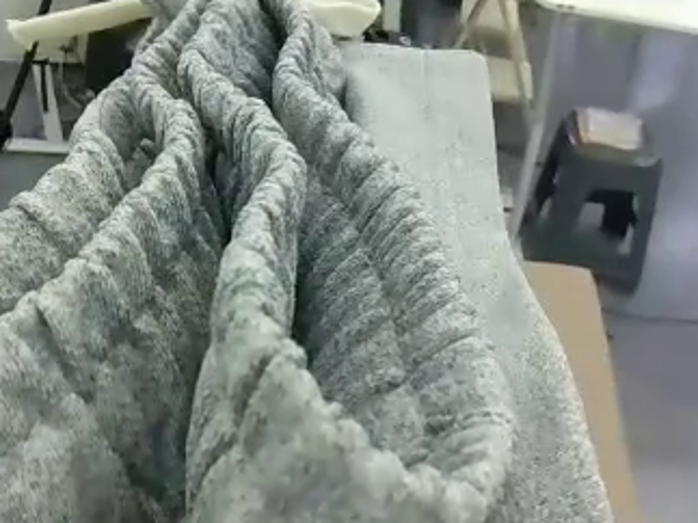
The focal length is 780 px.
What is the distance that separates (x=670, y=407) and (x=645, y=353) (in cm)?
18.5

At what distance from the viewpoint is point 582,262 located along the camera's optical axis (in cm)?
215.2

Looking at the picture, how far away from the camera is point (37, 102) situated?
2.629 m

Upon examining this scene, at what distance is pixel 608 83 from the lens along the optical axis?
3119mm

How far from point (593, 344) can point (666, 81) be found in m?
2.763

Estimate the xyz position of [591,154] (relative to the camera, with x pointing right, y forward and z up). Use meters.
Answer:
(0.614, 1.913, 0.266)

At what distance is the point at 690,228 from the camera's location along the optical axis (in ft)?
7.835

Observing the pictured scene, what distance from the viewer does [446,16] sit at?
10.743 ft

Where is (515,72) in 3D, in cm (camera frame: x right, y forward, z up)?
(57.3, 258.5, 63.6)

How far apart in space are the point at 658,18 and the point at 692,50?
220.3 centimetres

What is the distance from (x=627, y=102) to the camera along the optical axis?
3.002 m

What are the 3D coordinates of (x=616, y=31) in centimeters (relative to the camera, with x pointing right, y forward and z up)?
(130.7, 353.2, 108.9)

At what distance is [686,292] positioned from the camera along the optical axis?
7.085 feet

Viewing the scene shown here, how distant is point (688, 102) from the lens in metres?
3.043

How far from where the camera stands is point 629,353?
6.461 feet
